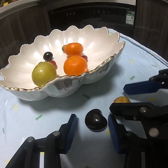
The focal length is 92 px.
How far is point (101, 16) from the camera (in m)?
0.376
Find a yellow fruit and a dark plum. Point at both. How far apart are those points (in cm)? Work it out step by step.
Yellow fruit: at (122, 100), depth ≈ 12.0 cm
Dark plum: at (96, 122), depth ≈ 10.5 cm
Gap in the image plane ≈ 4.4 cm
Depth gap = 12.0 - 10.5 = 1.5 cm
Total distance = sqrt(gap in the image plane^2 + depth gap^2) = sqrt(4.4^2 + 1.5^2) = 4.6 cm
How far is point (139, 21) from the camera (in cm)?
31.3
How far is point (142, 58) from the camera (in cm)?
21.4
